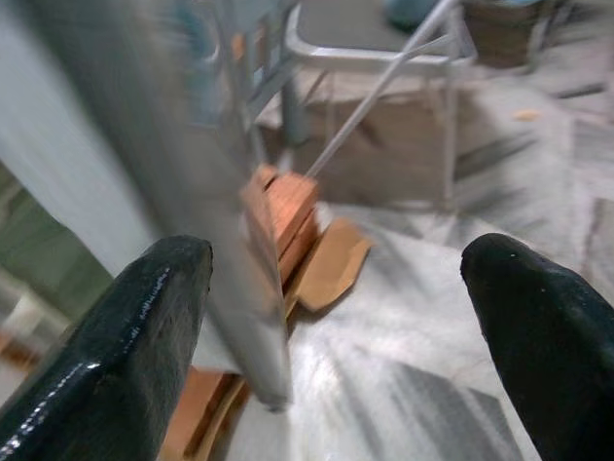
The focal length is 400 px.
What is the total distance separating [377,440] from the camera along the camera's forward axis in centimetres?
72.6

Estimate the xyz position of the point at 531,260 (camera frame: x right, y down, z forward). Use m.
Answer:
(0.045, 0.006, 0.079)

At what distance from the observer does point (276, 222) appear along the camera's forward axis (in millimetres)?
797

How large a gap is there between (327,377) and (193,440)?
27.1cm

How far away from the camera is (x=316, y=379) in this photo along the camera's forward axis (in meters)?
0.793

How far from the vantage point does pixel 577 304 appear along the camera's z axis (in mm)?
66

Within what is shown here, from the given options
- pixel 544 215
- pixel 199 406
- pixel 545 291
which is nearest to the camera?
pixel 545 291

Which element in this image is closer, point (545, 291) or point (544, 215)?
point (545, 291)

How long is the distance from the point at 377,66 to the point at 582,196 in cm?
69.7

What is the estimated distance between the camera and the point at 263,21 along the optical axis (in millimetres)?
808

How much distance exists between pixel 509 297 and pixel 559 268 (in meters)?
0.011

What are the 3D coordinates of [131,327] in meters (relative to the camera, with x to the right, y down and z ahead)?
(-0.027, 0.015, 0.062)

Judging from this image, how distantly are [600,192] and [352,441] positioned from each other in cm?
92.7

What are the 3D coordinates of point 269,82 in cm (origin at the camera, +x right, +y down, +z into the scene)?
(-9.0, -35.0, 92.9)

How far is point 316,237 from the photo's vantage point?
0.950m

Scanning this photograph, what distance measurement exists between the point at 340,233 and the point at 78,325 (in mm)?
871

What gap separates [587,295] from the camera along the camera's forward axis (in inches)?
2.66

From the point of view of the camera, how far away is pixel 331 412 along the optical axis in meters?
0.755

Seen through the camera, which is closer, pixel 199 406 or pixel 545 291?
pixel 545 291

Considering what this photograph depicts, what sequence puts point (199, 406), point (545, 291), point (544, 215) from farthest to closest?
point (544, 215) > point (199, 406) > point (545, 291)

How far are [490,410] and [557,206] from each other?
1.925 feet

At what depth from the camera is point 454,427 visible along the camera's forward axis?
73.3cm
